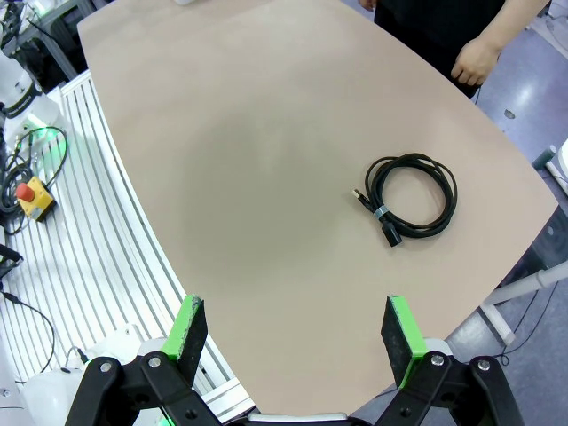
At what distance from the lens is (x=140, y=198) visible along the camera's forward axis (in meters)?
0.468

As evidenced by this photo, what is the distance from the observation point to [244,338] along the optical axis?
0.387 meters

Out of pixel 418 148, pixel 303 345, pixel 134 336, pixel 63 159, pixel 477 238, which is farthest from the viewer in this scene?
pixel 63 159

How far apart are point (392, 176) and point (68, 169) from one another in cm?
75.8

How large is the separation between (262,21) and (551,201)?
0.700m

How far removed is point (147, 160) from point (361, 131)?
0.355 metres

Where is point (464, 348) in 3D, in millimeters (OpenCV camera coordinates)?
(783, 560, 1159)

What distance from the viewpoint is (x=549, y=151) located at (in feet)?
4.344

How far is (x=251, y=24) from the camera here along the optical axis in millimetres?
615

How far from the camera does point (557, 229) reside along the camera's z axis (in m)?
0.916

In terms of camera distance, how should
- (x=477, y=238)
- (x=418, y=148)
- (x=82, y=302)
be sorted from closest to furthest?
(x=477, y=238)
(x=418, y=148)
(x=82, y=302)

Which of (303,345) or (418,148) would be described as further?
(418,148)

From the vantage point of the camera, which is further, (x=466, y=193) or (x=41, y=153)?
(x=41, y=153)

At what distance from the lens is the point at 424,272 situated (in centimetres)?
40.6

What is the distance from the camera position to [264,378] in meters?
0.367

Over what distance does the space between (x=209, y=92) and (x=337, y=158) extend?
267mm

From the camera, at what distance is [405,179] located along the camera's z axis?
457mm

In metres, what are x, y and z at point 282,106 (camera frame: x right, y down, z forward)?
(-0.005, -0.193, 0.517)

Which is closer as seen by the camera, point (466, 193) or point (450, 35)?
point (466, 193)

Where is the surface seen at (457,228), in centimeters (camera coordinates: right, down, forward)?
(25.5, 1.2, 42.6)

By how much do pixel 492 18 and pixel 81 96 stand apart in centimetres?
114.2

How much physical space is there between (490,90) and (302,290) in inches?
82.42

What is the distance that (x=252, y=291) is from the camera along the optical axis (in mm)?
409
